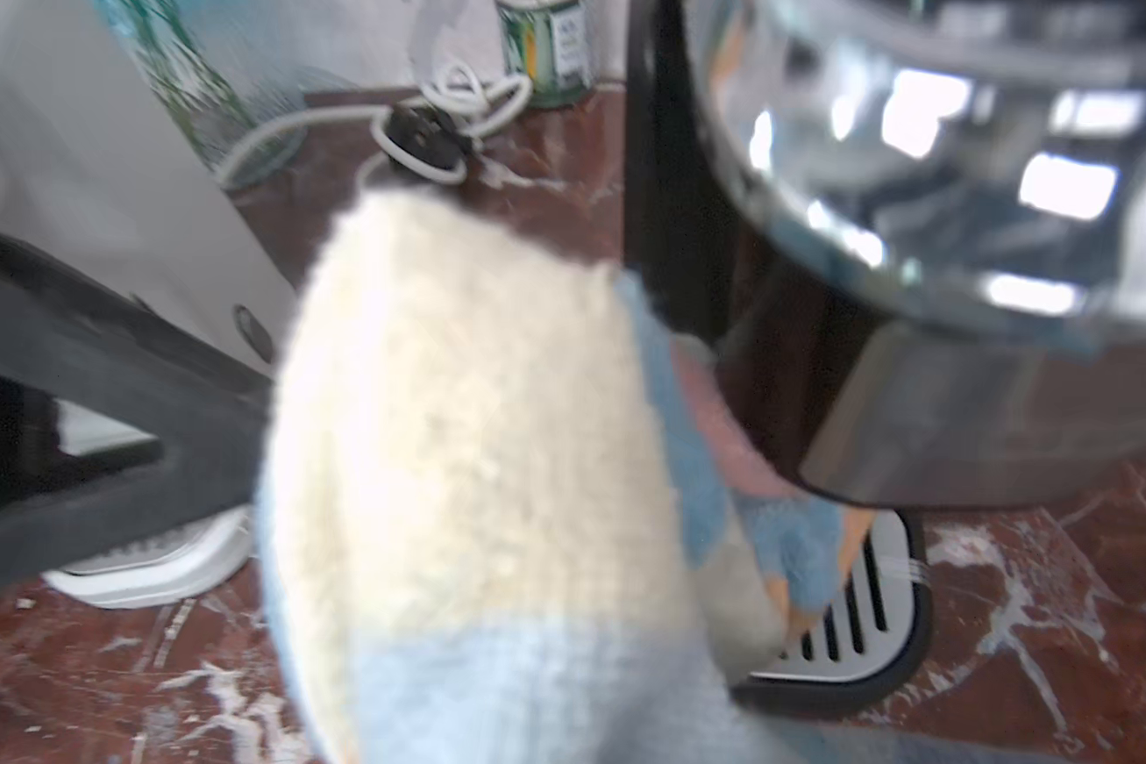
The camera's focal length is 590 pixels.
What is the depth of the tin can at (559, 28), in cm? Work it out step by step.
Physical size ≈ 6.3 cm
Edge pixels: (501, 39), (592, 23)
Size in pixels = sqrt((592 - 501)^2 + (39 - 23)^2) = 92 px
Depth = focal length * physical size / size in pixels = 590 * 6.3 / 92 = 40.4 cm
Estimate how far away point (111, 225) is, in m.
0.243
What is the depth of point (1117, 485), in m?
0.257
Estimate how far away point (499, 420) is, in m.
0.047
